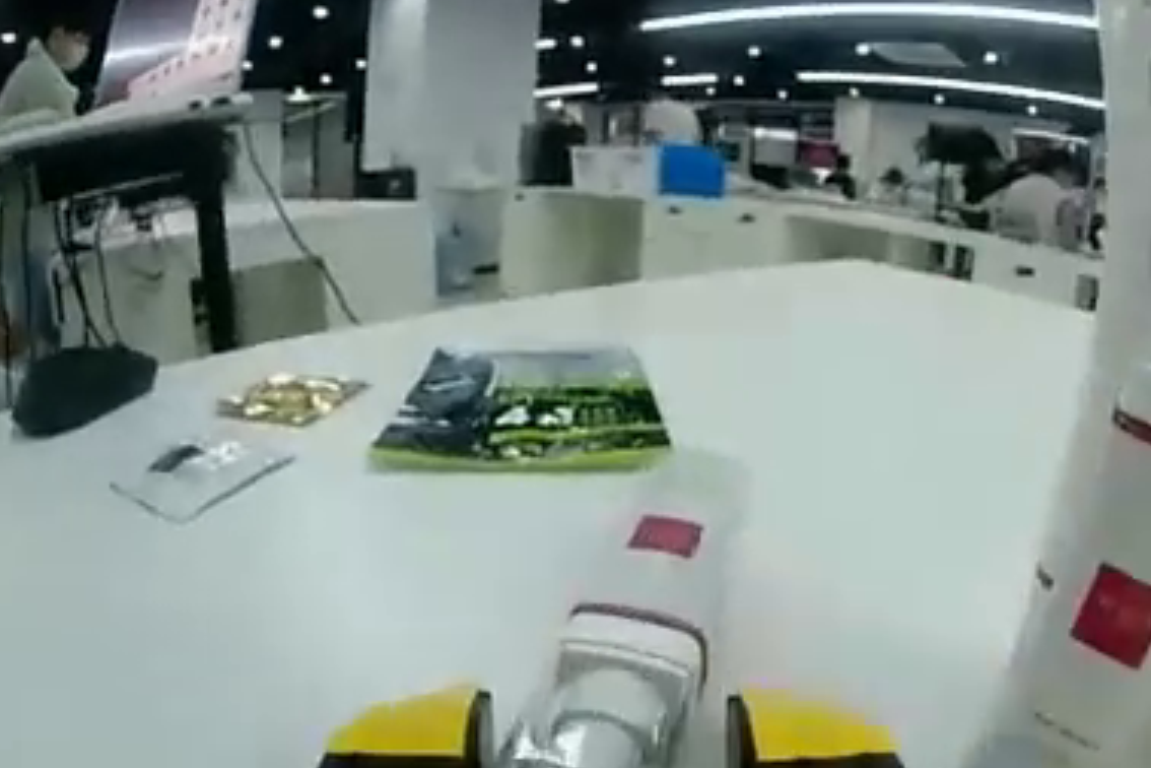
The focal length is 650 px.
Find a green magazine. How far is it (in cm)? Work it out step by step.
Location: (522, 403)
Edge pixels: (397, 409), (659, 409)
Size in the image = 659 - 397 = 262 px
Actual size ≈ 12.0 cm
Depth = focal length × actual size / size in the image = 650 × 12.0 / 262 = 29.8 cm
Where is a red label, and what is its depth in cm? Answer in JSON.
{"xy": [668, 534], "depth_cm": 14.4}
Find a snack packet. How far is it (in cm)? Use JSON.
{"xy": [299, 397], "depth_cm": 30.3}
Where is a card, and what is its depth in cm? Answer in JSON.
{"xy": [196, 473], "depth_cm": 22.3}
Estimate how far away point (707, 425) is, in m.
0.304
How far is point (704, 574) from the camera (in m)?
0.132
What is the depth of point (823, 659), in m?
0.156
